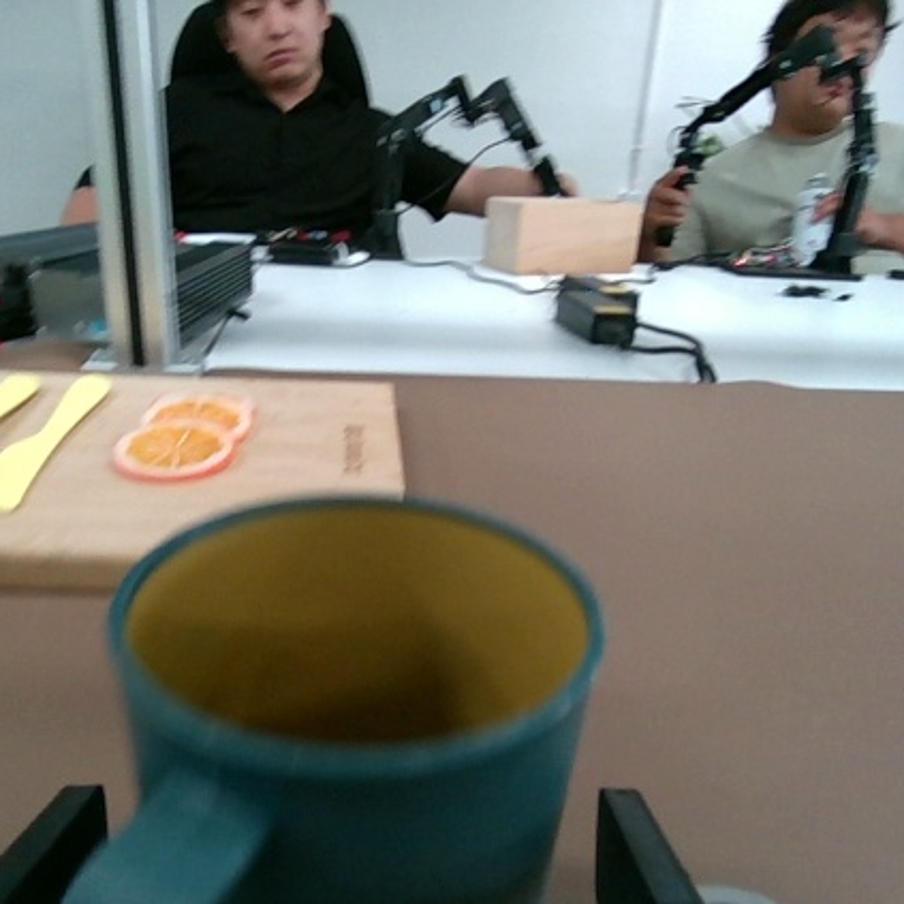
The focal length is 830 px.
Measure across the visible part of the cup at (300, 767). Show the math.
True size ~ 6.6 cm
Endpoints: (132, 735), (558, 818)
Size in pixels = sqrt((558 - 132)**2 + (818 - 735)**2) = 434 px
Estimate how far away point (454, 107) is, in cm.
133.8
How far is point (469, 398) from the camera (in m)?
0.564
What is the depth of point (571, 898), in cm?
20.0
